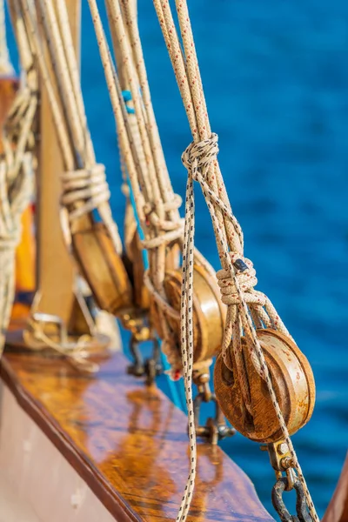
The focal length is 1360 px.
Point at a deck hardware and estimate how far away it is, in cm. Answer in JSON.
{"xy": [214, 423], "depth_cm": 174.3}
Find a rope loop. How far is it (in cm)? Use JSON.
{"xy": [84, 190], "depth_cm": 194.5}
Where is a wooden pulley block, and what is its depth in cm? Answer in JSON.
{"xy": [261, 403], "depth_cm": 152.0}
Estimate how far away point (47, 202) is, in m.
2.159
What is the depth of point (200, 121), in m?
1.520
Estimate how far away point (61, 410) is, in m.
1.890
